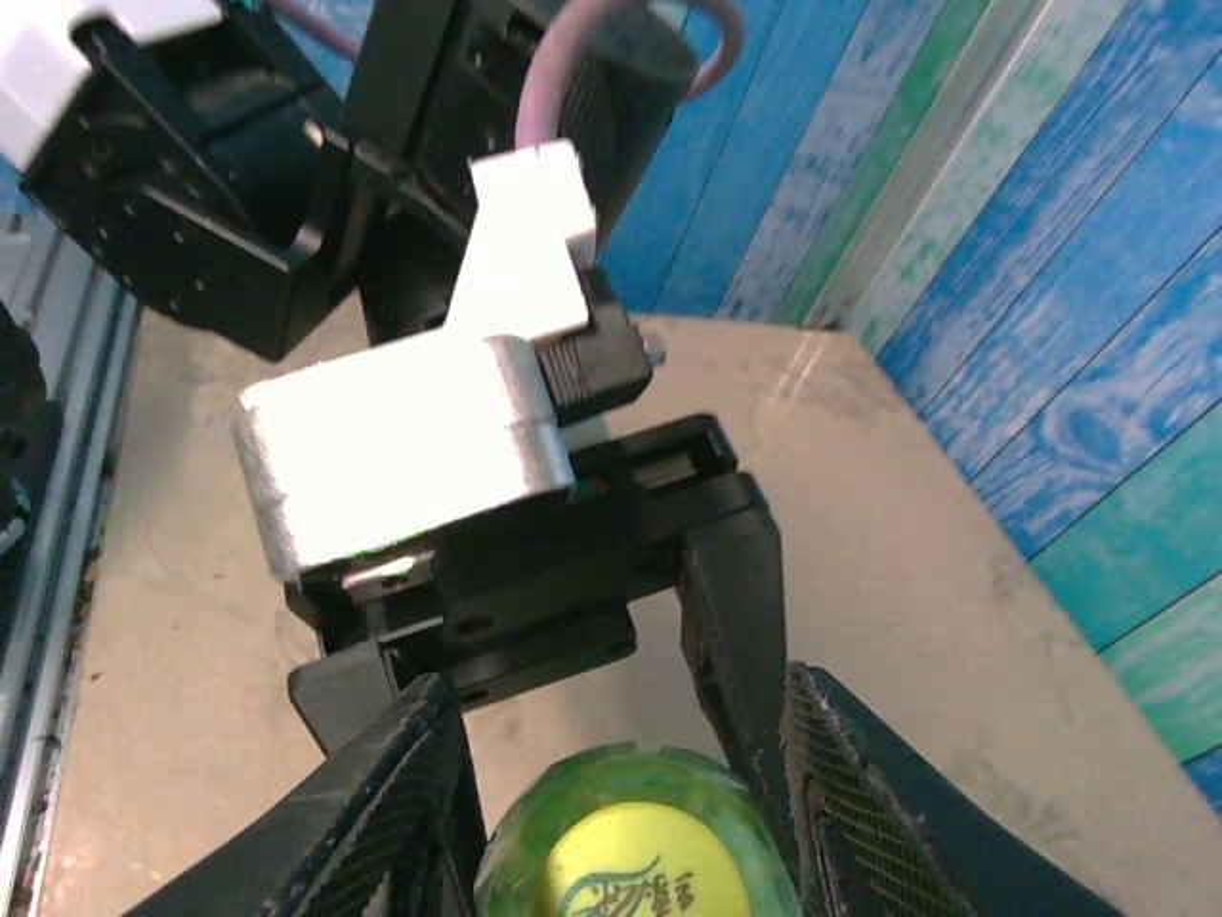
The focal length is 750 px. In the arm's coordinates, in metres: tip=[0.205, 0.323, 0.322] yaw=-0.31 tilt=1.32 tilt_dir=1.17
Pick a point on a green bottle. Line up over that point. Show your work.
Green bottle: at (631, 830)
Where the gripper would land: (521, 859)
Offset right in the image ≈ 0.006 m
Offset up in the image ≈ -0.010 m (measured in the arm's xy plane; from this camera angle, the point appears above the landing spot)
Image right, in the arm's axes = (cos(yaw), sin(yaw)) = (cos(-0.31), sin(-0.31)) = (0.952, -0.305)
Image up, in the arm's axes = (-sin(yaw), cos(yaw)) = (0.305, 0.952)
Move = offset right * image right + offset up * image up = 0.006 * (0.952, -0.305) + (-0.010) * (0.305, 0.952) = (0.003, -0.011) m
New position = tip + move = (0.205, 0.323) + (0.003, -0.011) = (0.208, 0.312) m
Length of the move = sqrt(0.003^2 + (-0.011)^2) = 0.011 m
Already lined up (within 0.02 m)? 0.011 < 0.02, so yes
